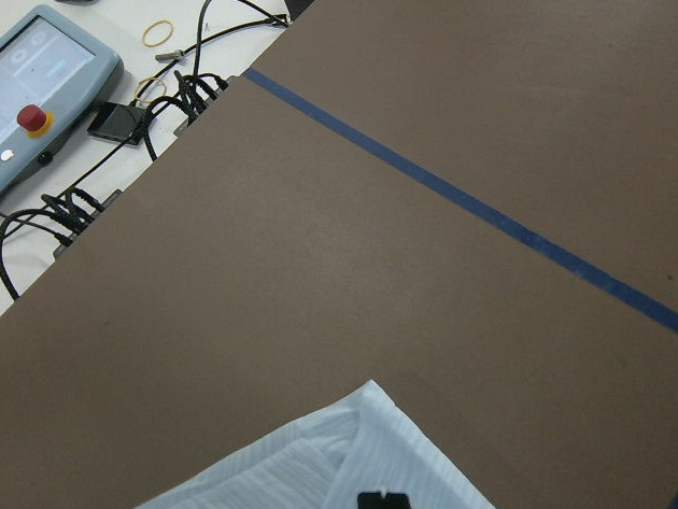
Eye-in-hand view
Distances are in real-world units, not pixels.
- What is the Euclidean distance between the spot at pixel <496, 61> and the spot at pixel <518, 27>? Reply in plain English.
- The distance is about 0.036 m.
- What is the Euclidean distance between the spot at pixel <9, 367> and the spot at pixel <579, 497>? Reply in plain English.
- The distance is about 0.369 m.
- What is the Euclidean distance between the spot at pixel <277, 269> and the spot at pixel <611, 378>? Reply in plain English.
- The distance is about 0.205 m.
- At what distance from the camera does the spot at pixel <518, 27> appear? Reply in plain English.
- Estimated at 0.370 m.
